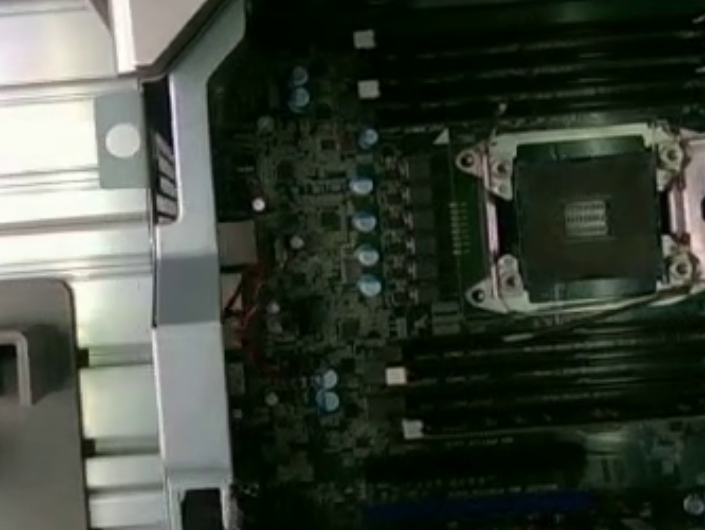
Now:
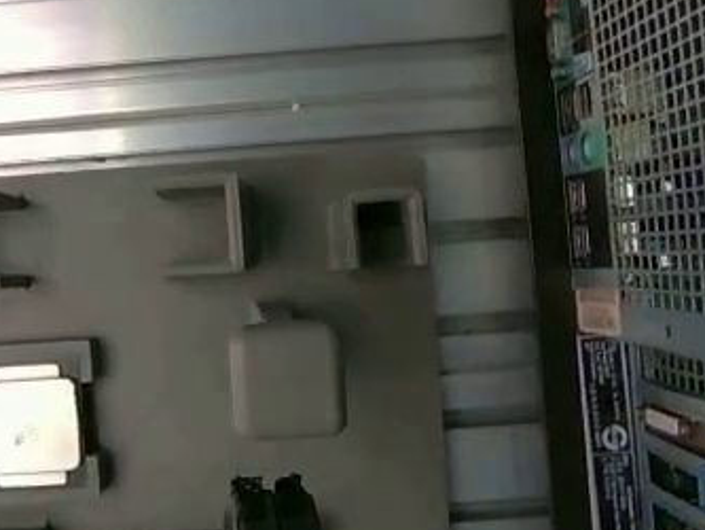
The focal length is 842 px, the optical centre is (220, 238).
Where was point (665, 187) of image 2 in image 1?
hidden
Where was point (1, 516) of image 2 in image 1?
out of view
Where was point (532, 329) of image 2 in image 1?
hidden
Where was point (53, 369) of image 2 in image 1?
out of view
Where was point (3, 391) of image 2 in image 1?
out of view
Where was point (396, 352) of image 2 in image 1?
[43, 477]
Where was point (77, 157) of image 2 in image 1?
out of view
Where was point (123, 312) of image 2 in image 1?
out of view
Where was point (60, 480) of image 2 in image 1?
out of view
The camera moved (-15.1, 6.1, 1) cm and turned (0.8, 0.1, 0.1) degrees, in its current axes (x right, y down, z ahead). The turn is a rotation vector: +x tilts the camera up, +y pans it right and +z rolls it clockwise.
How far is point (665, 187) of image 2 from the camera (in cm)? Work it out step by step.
Match in image 1: hidden, so can't triangulate
Depth by eye ≈ 26.0 cm
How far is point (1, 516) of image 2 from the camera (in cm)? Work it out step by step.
Match in image 1: out of view, so can't triangulate
Depth by eye ≈ 35.3 cm
